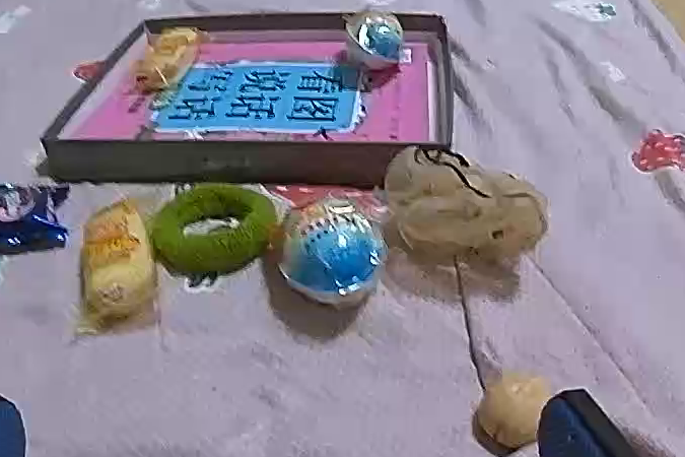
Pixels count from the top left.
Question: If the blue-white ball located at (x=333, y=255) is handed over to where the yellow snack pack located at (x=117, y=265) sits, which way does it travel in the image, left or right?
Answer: left

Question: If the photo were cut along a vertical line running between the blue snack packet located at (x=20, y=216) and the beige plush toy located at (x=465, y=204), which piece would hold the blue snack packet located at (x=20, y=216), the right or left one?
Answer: left

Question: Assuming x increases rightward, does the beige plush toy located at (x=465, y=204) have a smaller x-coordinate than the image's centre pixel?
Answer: no

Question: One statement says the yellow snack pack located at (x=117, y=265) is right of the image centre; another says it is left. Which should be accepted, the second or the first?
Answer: the second

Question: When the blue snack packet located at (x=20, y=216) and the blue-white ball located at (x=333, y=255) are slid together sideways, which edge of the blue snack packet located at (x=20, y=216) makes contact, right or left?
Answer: right

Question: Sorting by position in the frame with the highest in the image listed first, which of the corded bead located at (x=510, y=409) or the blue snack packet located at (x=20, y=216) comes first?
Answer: the blue snack packet

